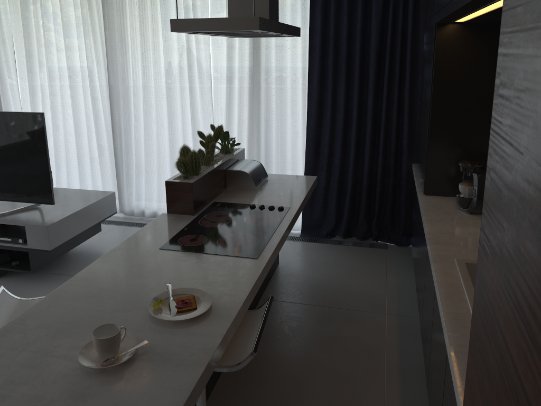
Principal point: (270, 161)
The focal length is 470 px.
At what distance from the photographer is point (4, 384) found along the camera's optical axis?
1.37m

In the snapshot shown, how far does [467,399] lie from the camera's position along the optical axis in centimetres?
62

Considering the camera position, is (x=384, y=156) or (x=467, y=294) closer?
(x=467, y=294)

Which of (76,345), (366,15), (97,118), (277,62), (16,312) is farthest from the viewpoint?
(97,118)

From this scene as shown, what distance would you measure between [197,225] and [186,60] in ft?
7.56

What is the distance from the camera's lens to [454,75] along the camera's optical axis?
2917 mm

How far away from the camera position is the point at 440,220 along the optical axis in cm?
266

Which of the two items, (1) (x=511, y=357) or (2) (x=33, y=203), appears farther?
(2) (x=33, y=203)

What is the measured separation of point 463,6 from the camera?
1795 millimetres

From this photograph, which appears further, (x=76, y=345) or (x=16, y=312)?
(x=16, y=312)

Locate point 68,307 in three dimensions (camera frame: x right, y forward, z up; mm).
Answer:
(-767, 1777, -558)

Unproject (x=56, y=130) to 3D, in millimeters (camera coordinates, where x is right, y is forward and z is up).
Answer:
(-2273, 4964, 324)

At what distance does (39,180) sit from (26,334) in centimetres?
216

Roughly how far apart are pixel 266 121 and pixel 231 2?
5.69 feet

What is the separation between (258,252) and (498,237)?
1.81m

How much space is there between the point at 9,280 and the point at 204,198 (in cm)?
188

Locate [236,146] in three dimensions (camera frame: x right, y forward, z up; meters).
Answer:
(-0.33, 4.53, 0.14)

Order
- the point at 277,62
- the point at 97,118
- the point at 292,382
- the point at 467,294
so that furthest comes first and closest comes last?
the point at 97,118
the point at 277,62
the point at 292,382
the point at 467,294

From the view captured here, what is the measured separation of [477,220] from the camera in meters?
2.65

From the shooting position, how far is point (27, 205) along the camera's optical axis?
3.71m

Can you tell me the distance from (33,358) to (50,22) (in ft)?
13.5

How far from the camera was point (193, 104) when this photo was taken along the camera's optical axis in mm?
4468

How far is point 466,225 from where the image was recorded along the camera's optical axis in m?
2.58
